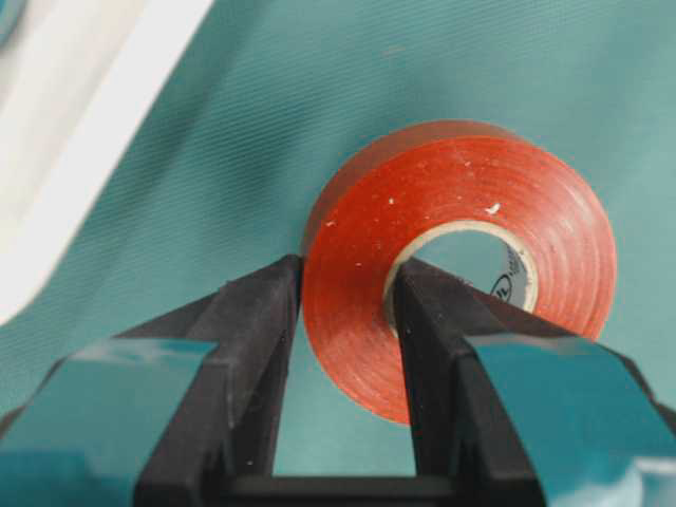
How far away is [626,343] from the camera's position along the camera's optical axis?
0.235 m

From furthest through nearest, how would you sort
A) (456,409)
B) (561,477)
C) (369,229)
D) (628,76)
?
(628,76), (369,229), (456,409), (561,477)

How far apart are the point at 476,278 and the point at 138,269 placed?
0.104 meters

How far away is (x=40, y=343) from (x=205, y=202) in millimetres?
63

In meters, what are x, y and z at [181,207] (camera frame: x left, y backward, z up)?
(0.041, -0.189, 0.012)

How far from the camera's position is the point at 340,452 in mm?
224

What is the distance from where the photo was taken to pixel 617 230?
22.0cm

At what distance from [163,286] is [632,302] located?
15.6 cm

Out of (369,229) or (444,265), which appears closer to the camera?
(369,229)

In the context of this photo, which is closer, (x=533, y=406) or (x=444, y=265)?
(x=533, y=406)

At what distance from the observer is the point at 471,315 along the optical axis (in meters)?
0.105

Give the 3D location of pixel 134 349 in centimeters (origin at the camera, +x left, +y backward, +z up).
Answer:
(2.6, -9.2, -1.4)

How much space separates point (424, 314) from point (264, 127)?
0.312 feet

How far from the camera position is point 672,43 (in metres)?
0.203

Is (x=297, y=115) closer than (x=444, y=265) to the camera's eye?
Yes

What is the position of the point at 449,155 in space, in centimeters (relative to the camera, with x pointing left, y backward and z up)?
(-2.5, -13.4, 1.9)

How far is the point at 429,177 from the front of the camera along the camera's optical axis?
136mm

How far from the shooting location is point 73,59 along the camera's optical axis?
0.170 metres

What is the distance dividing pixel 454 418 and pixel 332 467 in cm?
14.9

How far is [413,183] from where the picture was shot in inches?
5.36

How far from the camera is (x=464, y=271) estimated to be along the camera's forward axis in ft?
0.700

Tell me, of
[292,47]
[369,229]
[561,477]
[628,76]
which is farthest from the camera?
[628,76]

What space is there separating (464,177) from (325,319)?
42 millimetres
